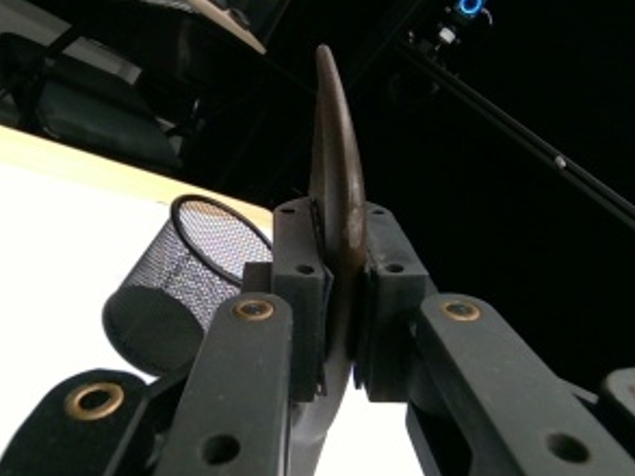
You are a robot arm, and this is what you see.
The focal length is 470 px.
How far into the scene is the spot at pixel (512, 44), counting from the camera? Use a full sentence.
As far as I can tell, the spot at pixel (512, 44) is 1.29 metres from the camera.

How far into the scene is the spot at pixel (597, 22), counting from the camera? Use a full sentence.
As far as I can tell, the spot at pixel (597, 22) is 1.18 metres from the camera.

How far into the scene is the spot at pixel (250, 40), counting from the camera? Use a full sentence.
As far as I can tell, the spot at pixel (250, 40) is 1.42 metres from the camera.

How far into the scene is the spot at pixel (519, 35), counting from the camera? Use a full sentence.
As far as I can tell, the spot at pixel (519, 35) is 1.29 metres from the camera.

